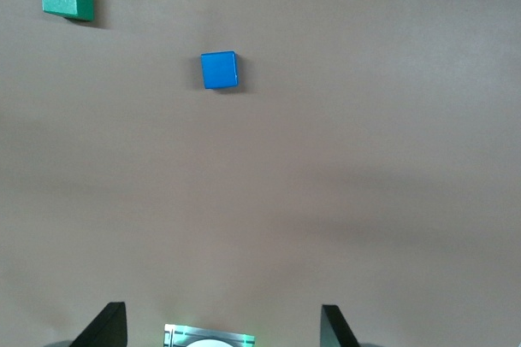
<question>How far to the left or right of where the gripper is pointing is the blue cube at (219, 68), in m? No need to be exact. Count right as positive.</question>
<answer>-0.03</answer>
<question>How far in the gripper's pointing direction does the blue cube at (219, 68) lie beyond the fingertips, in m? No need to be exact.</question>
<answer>0.35</answer>
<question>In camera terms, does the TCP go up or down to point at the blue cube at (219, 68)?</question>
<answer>up</answer>
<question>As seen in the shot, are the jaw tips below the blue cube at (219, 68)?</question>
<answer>yes</answer>
